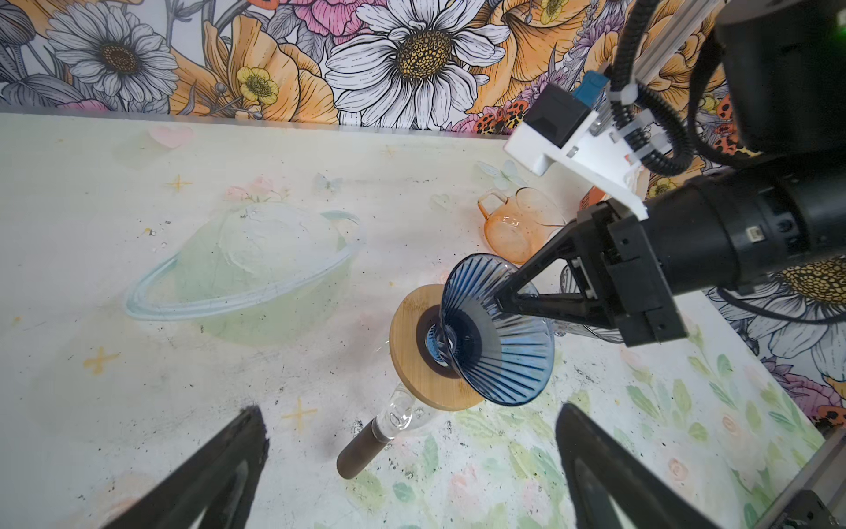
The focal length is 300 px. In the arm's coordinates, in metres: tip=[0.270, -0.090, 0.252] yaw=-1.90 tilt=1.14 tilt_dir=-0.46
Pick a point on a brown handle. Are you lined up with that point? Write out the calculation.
Brown handle: at (358, 450)
Where the gripper would land if lowered straight down: (344, 471)
Gap right in the image: about 0.007 m
Gap up in the image: about 0.012 m
Image right, in the arm's axes = (cos(yaw), sin(yaw)) = (cos(-1.90), sin(-1.90)) = (-0.323, -0.946)
Image up, in the arm's axes = (-sin(yaw), cos(yaw)) = (0.946, -0.323)
Move = gap right * image right + gap up * image up = 0.007 * (-0.323, -0.946) + 0.012 * (0.946, -0.323) = (0.009, -0.010) m
Goal = tip + move = (0.270, -0.090) + (0.009, -0.010) = (0.279, -0.100) m
Length of the move = sqrt(0.009^2 + (-0.010)^2) = 0.013 m
Lined up (within 0.02 m)? 0.013 < 0.02, so yes
